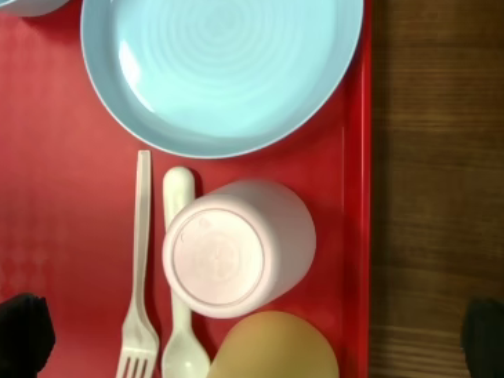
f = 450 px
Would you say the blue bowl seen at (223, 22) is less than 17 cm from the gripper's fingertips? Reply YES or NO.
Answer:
NO
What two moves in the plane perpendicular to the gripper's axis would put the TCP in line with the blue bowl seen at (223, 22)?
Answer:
left by 2.4 cm, up by 2.6 cm
